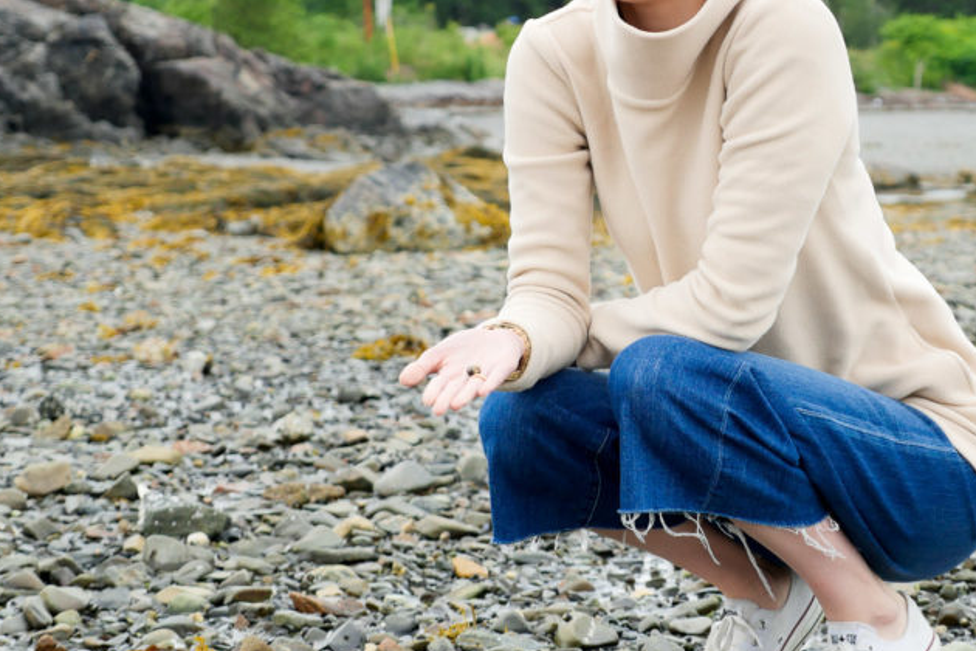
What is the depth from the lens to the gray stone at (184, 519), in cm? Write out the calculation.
Edge pixels: (140, 518), (230, 520)
Real size across the line of sight ≈ 22.7 cm
Size in pixels = √((230 - 140)² + (520 - 518)²) = 90 px
Focal length ≈ 1430 px
Depth = focal length × real size / size in pixels = 1430 × 22.7 / 90 = 360.7 cm
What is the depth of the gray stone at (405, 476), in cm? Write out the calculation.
Edge pixels: (372, 490), (446, 479)
Real size across the line of sight ≈ 21.0 cm
Size in pixels = √((446 - 372)² + (490 - 479)²) = 75 px
Depth = focal length × real size / size in pixels = 1430 × 21.0 / 75 = 400.4 cm
